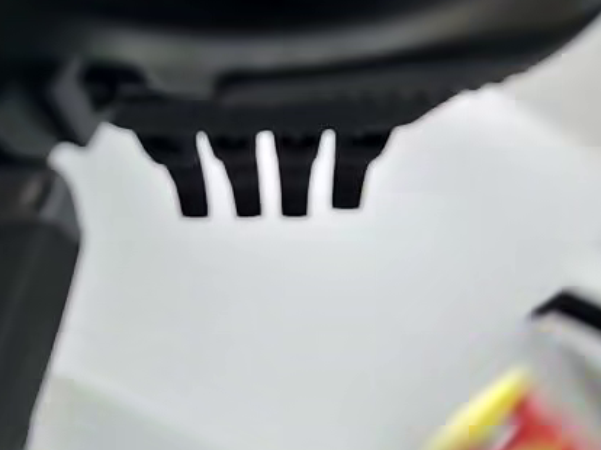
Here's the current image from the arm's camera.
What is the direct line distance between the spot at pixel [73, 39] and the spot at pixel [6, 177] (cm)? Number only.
2.0
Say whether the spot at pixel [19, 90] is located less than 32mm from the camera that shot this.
No.
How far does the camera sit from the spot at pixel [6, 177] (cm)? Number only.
5.5
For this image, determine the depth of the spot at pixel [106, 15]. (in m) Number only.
0.048
